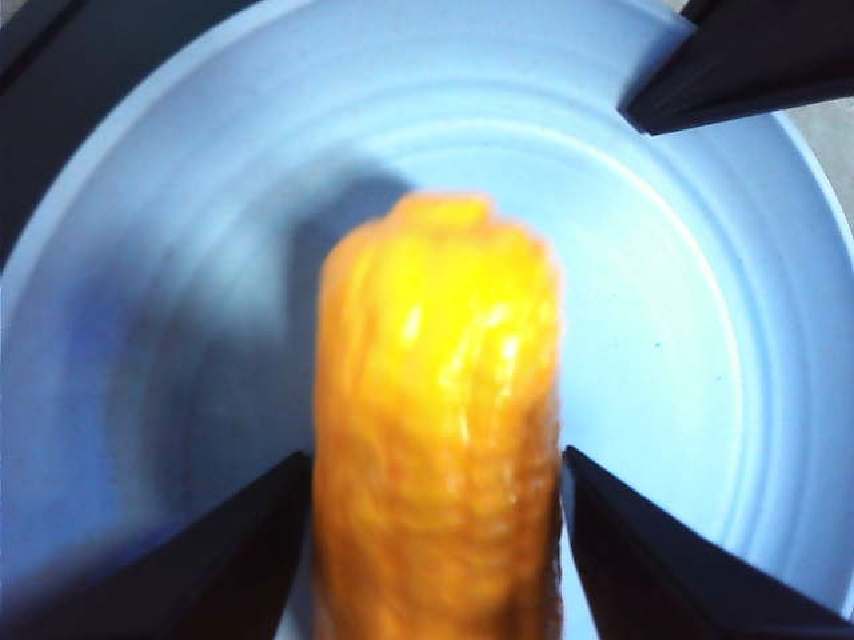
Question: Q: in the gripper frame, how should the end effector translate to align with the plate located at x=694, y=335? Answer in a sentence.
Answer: The move is 0.073 meters right and 0.006 meters up.

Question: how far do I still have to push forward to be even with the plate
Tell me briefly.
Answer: Approximately 0.058 meters.

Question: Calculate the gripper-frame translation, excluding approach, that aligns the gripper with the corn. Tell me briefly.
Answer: About 0.001 meters left and 0.016 meters up.

